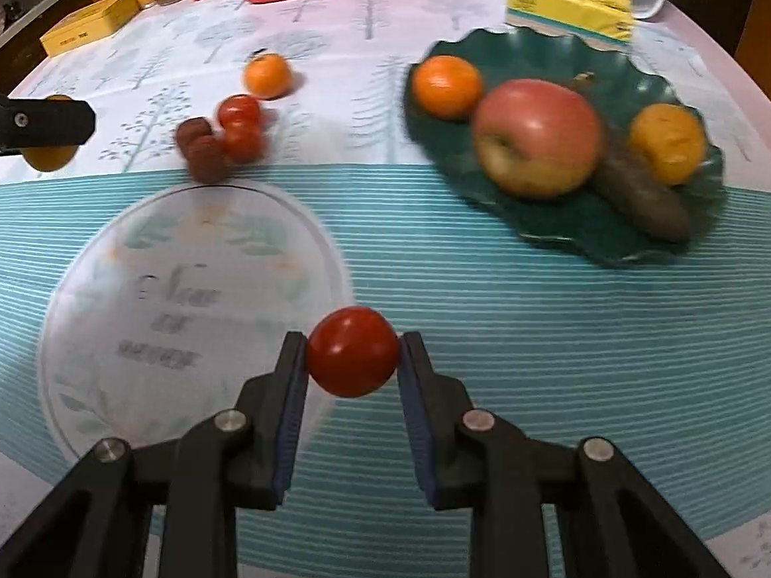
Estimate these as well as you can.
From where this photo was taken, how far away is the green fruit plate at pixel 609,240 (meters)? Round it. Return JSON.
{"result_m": 0.17}
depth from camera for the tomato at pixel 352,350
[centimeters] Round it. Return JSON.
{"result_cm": 11}
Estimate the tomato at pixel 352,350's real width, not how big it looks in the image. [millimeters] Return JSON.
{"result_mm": 27}
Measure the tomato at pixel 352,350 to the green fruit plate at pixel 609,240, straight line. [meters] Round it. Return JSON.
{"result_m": 0.15}
